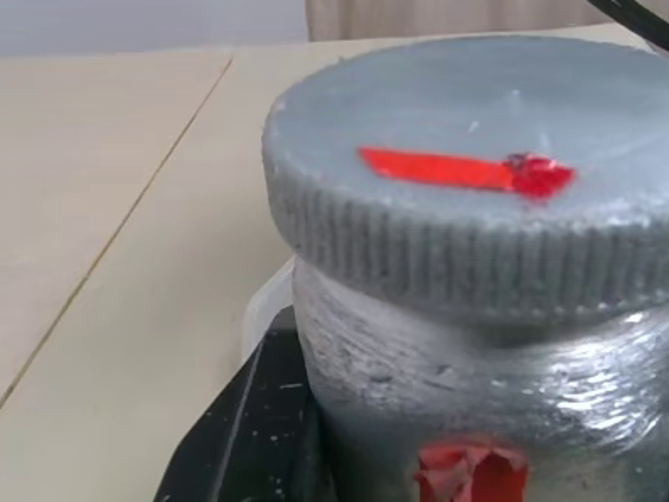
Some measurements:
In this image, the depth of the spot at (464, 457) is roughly 0.057 metres.
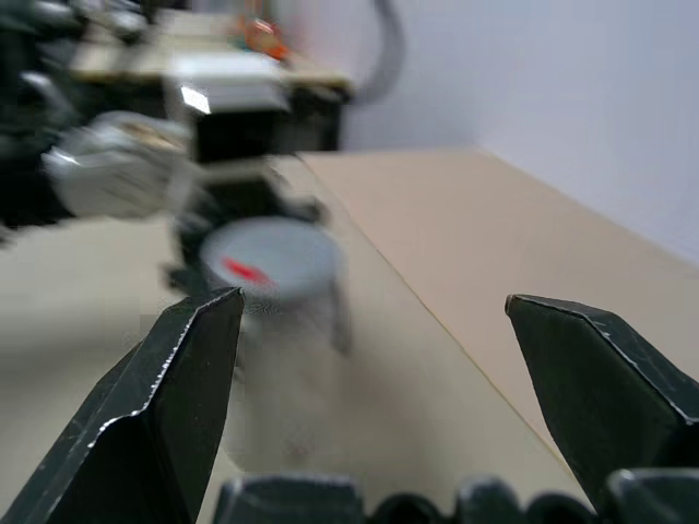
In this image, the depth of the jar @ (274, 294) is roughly 0.145 metres.
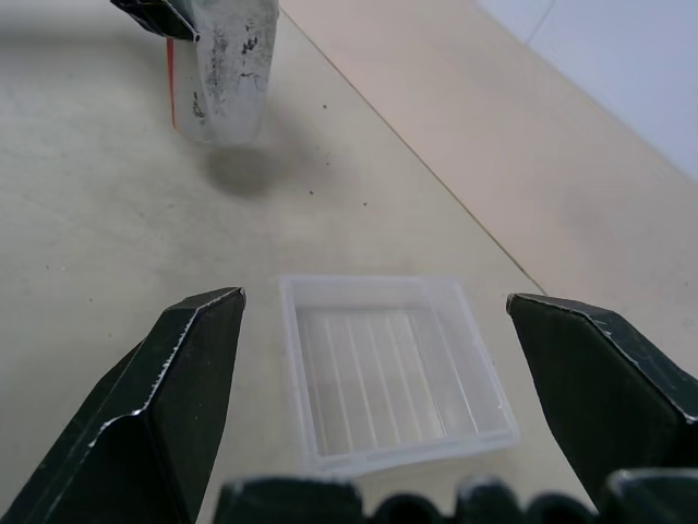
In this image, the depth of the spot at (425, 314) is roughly 0.270 metres.
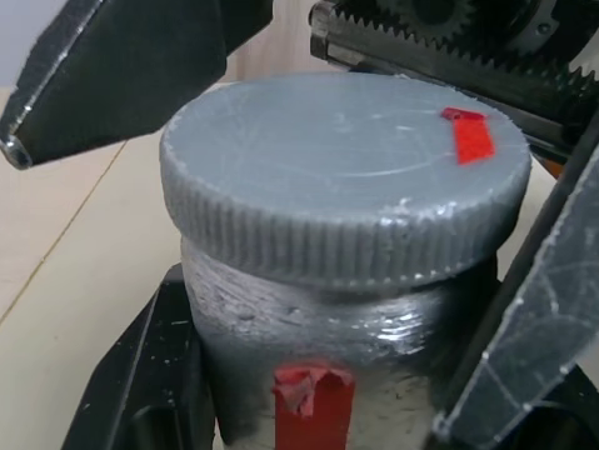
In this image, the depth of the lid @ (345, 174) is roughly 0.056 metres.
